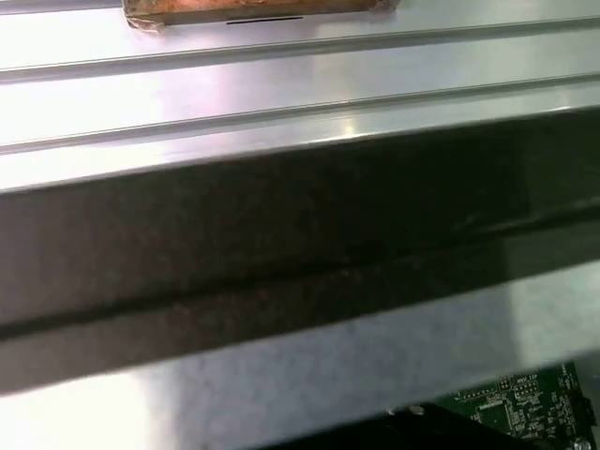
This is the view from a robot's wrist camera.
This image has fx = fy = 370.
camera range to the point at (115, 127):
19 centimeters.
the point at (17, 135) distance to camera:
18 centimeters.
depth of the point at (57, 64):
19 centimeters.
nearest to cam (the point at (47, 113)|the point at (442, 62)):
The point at (47, 113).
